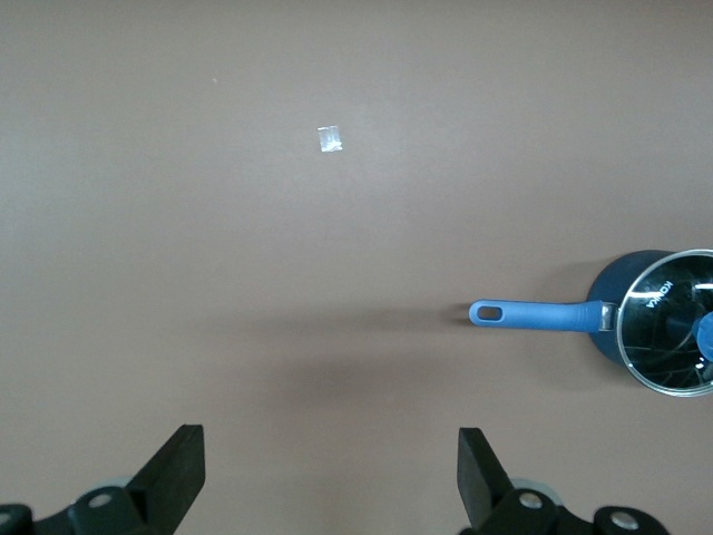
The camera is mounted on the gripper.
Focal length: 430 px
the small pale scrap near column 330, row 138 z distance from camera:
54.5cm
the spot at pixel column 57, row 158 distance to camera:
54.7cm
viewer distance to the spot at pixel column 604, row 323:
49.9cm
the spot at pixel column 319, row 310 depth (from camera):
57.5cm
the spot at pixel column 538, row 59 distance from lens:
53.2cm
farther item, the spot at pixel column 44, row 327 vs the spot at pixel column 597, row 317:
the spot at pixel column 44, row 327
lens-to-spot at pixel column 624, row 166 distance:
55.0cm
